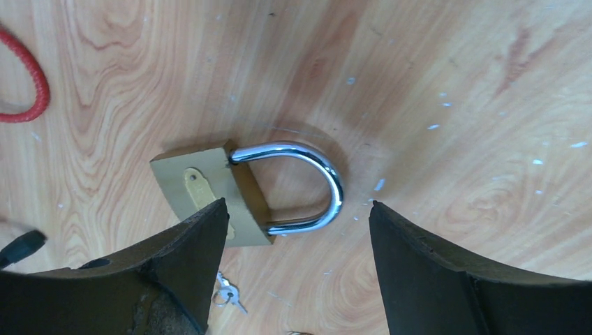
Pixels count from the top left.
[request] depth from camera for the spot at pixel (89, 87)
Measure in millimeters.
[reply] 163
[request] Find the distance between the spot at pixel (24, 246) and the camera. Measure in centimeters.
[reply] 25
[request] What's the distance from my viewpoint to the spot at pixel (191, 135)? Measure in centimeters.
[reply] 16
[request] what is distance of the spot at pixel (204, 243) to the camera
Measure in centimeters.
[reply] 11
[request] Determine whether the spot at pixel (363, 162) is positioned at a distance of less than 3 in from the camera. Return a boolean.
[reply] False
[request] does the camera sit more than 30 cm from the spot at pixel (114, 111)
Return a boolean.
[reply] False
